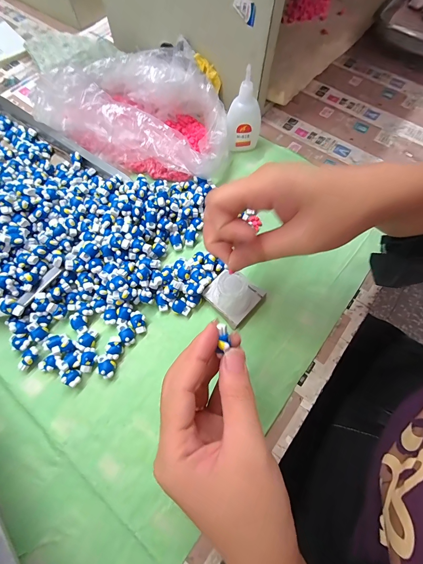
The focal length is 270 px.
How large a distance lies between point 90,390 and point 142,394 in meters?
0.049

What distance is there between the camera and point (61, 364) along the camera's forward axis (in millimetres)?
250

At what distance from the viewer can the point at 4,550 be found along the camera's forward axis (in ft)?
0.577

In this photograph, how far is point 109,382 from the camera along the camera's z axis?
255 millimetres

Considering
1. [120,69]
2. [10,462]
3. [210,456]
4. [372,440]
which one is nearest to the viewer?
[210,456]

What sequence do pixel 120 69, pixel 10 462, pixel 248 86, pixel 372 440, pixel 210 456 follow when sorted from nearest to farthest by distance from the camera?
pixel 210 456 < pixel 10 462 < pixel 372 440 < pixel 248 86 < pixel 120 69

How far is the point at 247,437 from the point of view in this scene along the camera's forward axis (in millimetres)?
151

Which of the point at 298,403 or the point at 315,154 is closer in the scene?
the point at 298,403

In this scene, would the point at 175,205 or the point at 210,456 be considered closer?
the point at 210,456

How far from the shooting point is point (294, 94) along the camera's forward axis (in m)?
0.399

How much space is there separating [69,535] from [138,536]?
0.177 ft

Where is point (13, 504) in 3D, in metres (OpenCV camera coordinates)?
(-0.157, 0.177, 0.217)

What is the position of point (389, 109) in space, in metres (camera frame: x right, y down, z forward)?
(0.259, -0.251, 0.397)

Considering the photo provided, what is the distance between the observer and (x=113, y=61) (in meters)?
0.366

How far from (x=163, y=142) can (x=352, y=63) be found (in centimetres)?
36.1

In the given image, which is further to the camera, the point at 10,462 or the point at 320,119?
the point at 320,119

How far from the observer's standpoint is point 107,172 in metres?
0.335

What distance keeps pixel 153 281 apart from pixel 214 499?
18.6cm

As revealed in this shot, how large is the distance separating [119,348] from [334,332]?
21.2cm

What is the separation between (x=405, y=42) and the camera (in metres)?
0.414

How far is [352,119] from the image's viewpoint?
394mm

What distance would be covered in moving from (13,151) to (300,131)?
393 mm

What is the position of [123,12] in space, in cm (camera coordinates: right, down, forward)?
(-13.4, -41.1, 41.5)
